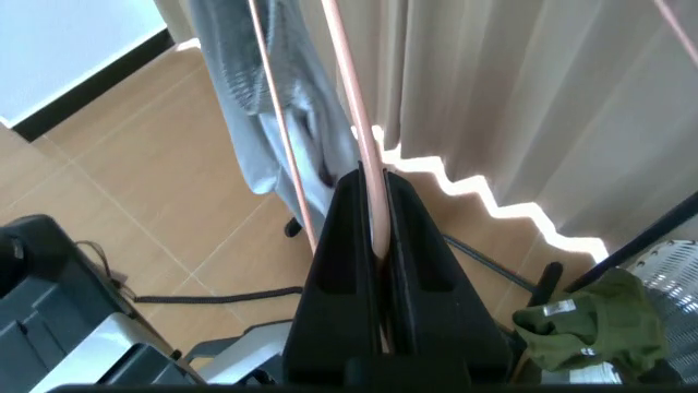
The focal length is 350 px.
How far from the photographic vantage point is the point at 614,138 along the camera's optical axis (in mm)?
803

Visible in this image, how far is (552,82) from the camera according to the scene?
78.3cm

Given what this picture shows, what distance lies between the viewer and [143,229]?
1270 millimetres

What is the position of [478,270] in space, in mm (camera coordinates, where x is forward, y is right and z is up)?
(1038, 384, -210)

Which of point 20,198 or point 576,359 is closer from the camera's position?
point 576,359

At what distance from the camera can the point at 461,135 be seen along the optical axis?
3.517ft

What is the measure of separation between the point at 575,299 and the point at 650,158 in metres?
0.501

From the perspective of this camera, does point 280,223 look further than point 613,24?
Yes

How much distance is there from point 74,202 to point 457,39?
1.479 meters

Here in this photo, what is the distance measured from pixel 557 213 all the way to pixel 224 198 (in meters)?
1.117

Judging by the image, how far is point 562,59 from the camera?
2.392 ft

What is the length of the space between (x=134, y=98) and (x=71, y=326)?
1.512 metres

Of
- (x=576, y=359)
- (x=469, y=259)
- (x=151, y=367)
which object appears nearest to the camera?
(x=151, y=367)

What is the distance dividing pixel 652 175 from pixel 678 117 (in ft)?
0.597

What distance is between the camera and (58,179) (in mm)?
1434

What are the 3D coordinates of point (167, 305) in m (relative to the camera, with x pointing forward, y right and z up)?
(1.121, -0.572, -0.339)

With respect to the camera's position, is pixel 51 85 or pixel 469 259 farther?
pixel 51 85

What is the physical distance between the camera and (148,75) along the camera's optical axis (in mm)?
1667

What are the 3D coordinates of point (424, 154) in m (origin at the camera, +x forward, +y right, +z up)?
(1.235, 0.269, 0.153)

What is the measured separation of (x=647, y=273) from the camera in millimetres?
688

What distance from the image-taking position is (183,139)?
1453 millimetres

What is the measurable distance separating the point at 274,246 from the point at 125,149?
32.64 inches

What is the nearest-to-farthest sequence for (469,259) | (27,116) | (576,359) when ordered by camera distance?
(576,359)
(469,259)
(27,116)
